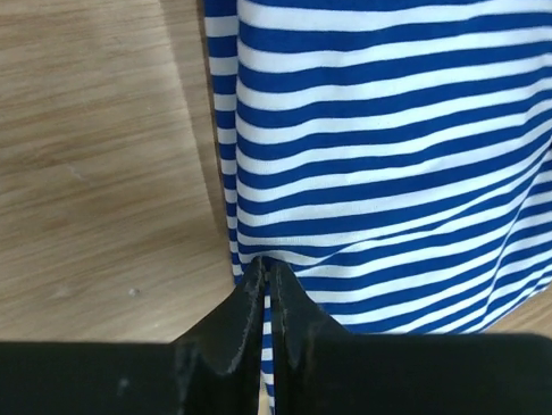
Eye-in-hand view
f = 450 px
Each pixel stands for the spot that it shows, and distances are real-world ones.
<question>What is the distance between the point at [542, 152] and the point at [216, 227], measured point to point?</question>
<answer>0.157 m.</answer>
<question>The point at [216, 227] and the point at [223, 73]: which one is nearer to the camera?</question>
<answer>The point at [223, 73].</answer>
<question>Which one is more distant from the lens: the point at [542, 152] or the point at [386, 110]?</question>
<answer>The point at [542, 152].</answer>
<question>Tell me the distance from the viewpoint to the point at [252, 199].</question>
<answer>0.138 m.</answer>
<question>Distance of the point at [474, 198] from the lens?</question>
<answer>0.189 m.</answer>
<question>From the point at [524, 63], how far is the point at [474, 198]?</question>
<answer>0.056 m.</answer>
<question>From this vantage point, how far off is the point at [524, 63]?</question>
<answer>0.169 m.</answer>
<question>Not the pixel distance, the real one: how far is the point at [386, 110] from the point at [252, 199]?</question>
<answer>0.054 m.</answer>
